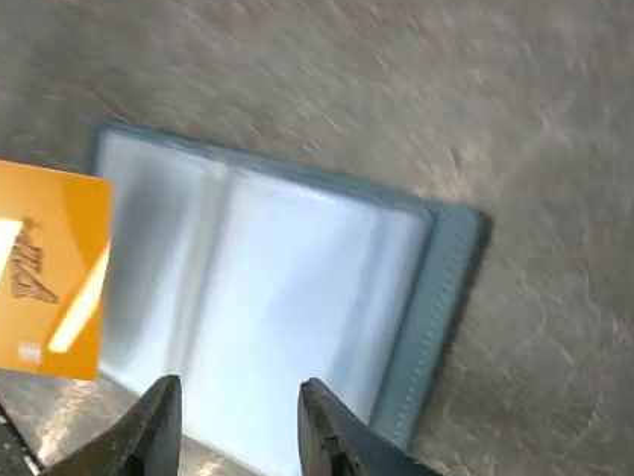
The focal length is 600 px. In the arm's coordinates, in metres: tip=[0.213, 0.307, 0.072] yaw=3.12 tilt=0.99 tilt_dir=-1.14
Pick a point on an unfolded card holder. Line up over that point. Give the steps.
Unfolded card holder: pixel (264, 310)
Spot straight below the gripper: (316, 371)
Error right in the picture ≈ -0.018 m
Error up in the picture ≈ 0.019 m
Picture right, in the arm's axes = (cos(yaw), sin(yaw)) = (cos(3.12), sin(3.12)) = (-1.000, 0.022)
Picture up, in the arm's axes = (-sin(yaw), cos(yaw)) = (-0.022, -1.000)
Move = error right · picture right + error up · picture up = -0.018 · (-1.000, 0.022) + 0.019 · (-0.022, -1.000) = (0.018, -0.019) m
New position = tip + move = (0.213, 0.307) + (0.018, -0.019) = (0.231, 0.288) m
Distance to move = √(0.018² + (-0.019)²) = 0.026 m
Lined up before the move (within 0.02 m)? 0.026 ≥ 0.02, so no
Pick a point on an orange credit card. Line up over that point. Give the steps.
Orange credit card: pixel (29, 288)
Spot straight below the gripper: (316, 371)
Error right in the picture ≈ -0.092 m
Error up in the picture ≈ 0.027 m
Picture right, in the arm's axes = (cos(yaw), sin(yaw)) = (cos(3.12), sin(3.12)) = (-1.000, 0.022)
Picture up, in the arm's axes = (-sin(yaw), cos(yaw)) = (-0.022, -1.000)
Move = error right · picture right + error up · picture up = -0.092 · (-1.000, 0.022) + 0.027 · (-0.022, -1.000) = (0.091, -0.029) m
New position = tip + move = (0.213, 0.307) + (0.091, -0.029) = (0.304, 0.278) m
Distance to move = √(0.091² + (-0.029)²) = 0.096 m
Lined up before the move (within 0.02 m)? 0.096 ≥ 0.02, so no
